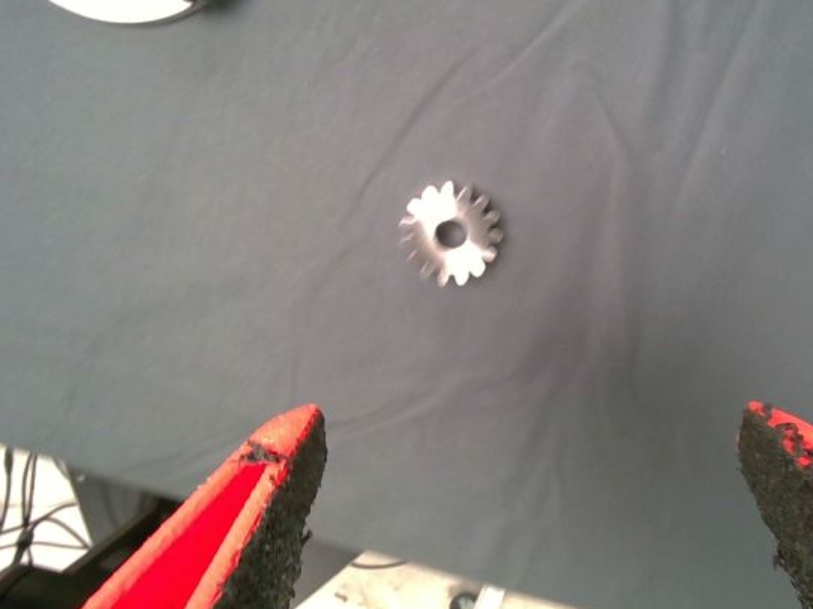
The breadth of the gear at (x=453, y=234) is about 4.4 cm.
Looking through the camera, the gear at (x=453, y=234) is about 29.7 cm away.
